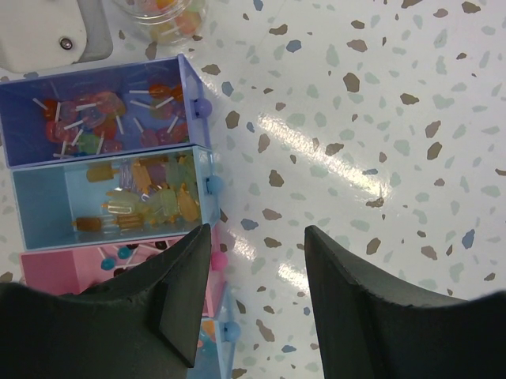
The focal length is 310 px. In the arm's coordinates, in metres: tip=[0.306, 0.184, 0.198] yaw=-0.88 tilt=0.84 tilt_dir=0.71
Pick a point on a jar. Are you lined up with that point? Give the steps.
Jar: at (169, 21)
Going straight down, the gripper lands at: (263, 204)
Offset right in the picture ≈ -0.088 m
Offset up in the picture ≈ 0.176 m
Picture right, in the arm's axes = (cos(yaw), sin(yaw)) = (cos(-0.88), sin(-0.88)) = (0.637, -0.771)
Picture up, in the arm's axes = (-sin(yaw), cos(yaw)) = (0.771, 0.637)
Move = offset right · picture right + offset up · picture up = -0.088 · (0.637, -0.771) + 0.176 · (0.771, 0.637) = (0.080, 0.180) m
Goal = tip + move = (0.306, 0.184) + (0.080, 0.180) = (0.386, 0.364) m
Length of the move = √(0.080² + 0.180²) = 0.197 m
Lined up (within 0.02 m)? 0.197 ≥ 0.02, so no
